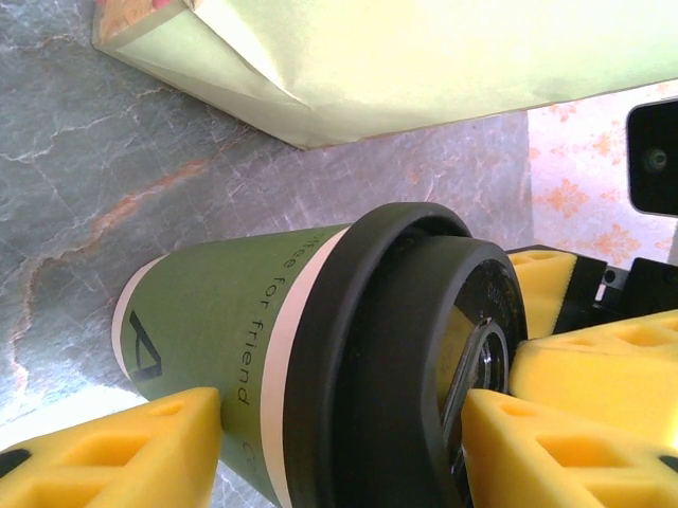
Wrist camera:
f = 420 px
In this picture, how far from the camera is point (110, 453)?
Options: 0.01 m | 0.04 m | 0.02 m | 0.07 m
0.07 m
what is distance of point (398, 236) to the camera
Options: 0.06 m | 0.10 m
0.10 m
Is point (143, 195) more in the foreground than point (657, 223)?
Options: Yes | No
Yes
What's the distance to point (456, 326) from the camera position?
Options: 0.10 m | 0.15 m
0.10 m
